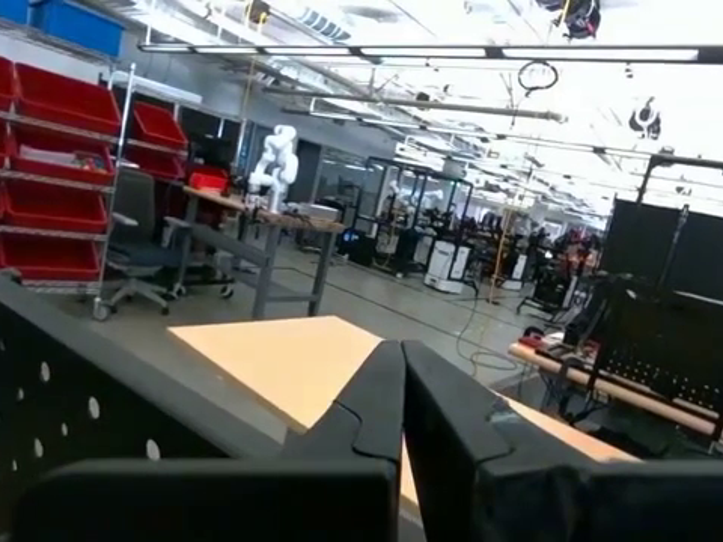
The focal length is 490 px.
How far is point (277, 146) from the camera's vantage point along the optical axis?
10.383ft

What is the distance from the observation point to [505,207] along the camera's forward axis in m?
4.402

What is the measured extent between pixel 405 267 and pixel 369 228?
0.498 meters

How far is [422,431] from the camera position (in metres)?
0.078

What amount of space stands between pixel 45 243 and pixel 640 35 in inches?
154.95

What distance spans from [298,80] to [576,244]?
2.889 metres

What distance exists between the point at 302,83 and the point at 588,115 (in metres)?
2.540

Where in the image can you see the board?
(67, 378)

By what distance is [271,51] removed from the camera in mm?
4374

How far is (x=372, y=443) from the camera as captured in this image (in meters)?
0.061

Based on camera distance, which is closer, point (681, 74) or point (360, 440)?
point (360, 440)

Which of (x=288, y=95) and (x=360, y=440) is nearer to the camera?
(x=360, y=440)

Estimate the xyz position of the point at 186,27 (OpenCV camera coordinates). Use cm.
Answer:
(-152.9, -211.7, 418.6)

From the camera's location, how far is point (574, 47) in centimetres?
348.2

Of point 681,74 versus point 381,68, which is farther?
point 381,68

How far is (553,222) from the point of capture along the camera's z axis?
14.043 ft

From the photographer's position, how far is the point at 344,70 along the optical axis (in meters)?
4.532

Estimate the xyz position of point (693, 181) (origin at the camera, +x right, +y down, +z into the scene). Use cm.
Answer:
(256.1, -69.1, 376.5)
